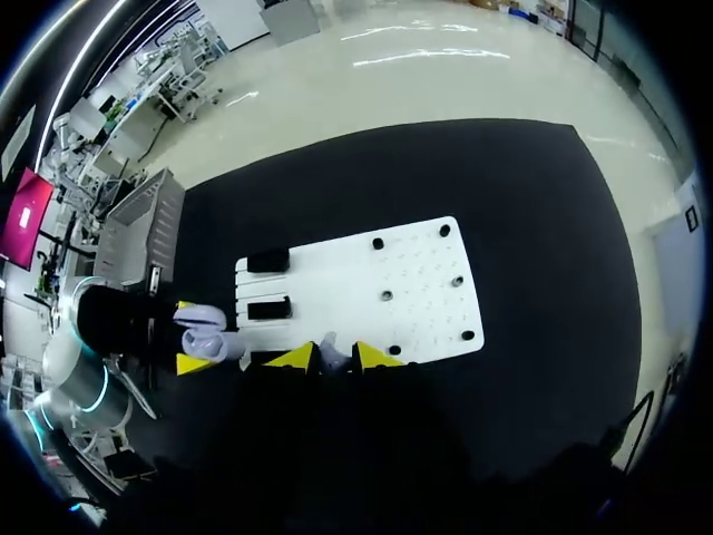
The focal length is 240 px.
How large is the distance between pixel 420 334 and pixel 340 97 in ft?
5.989

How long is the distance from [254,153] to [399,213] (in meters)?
1.593

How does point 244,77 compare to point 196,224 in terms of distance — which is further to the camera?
point 244,77

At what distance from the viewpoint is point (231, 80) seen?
7.303 feet

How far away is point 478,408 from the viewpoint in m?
0.195

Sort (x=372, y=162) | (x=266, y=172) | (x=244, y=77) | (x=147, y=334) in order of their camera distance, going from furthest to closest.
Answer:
(x=244, y=77), (x=266, y=172), (x=372, y=162), (x=147, y=334)

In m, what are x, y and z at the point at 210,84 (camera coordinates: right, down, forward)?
(-2.088, -2.765, 2.465)

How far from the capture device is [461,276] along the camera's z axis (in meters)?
0.229

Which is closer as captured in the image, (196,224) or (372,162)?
(372,162)

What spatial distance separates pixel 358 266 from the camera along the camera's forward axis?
0.270 metres

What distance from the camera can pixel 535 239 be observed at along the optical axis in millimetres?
229

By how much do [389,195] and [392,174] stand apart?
35 millimetres

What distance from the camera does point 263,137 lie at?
5.059ft

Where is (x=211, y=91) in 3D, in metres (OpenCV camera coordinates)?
(-1.860, -2.374, 2.289)

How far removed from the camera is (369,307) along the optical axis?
254 millimetres

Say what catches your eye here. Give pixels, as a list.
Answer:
- earbud [331,349]

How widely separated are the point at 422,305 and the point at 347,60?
97.27 inches

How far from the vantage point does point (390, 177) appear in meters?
0.301
